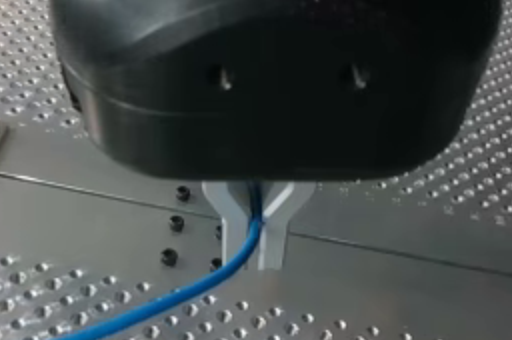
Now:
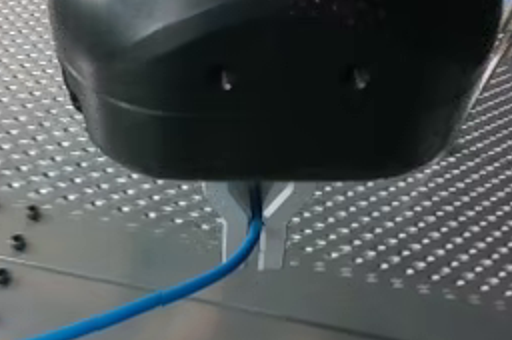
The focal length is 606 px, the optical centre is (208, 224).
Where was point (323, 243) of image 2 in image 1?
[496, 198]
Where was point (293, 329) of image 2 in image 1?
[489, 279]
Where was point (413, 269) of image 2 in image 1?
out of view
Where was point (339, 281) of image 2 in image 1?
out of view
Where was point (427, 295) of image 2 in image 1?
out of view
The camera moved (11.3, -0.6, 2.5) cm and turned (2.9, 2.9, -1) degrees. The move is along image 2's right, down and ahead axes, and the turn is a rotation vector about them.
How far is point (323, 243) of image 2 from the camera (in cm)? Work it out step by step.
In image 1: (496, 198)
Lens distortion: small
Without the rotation = (496, 198) rotated by (-2.9, -2.9, 1) degrees = (459, 234)
Parallax in x = 459 − 323 = 136 px
Pixels from centre = 459 − 208 = 251 px
Depth = (focal length × move right − pixels from centre × move ahead) ÷ parallax = (606 × 11.3 − 251 × 2.5) ÷ 136 = (6847.8 − 627.5) ÷ 136 = 6220.3 ÷ 136 = 45.7 cm
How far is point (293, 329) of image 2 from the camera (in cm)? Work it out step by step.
In image 1: (489, 279)
Lens distortion: small
Without the rotation = (489, 279) rotated by (-2.9, -2.9, 1) degrees = (453, 313)
Parallax in x = 453 − 293 = 160 px
Pixels from centre = 453 − 208 = 245 px
Depth = (focal length × move right − pixels from centre × move ahead) ÷ parallax = (606 × 11.3 − 245 × 2.5) ÷ 160 = (6847.8 − 612.5) ÷ 160 = 6235.3 ÷ 160 = 39.0 cm
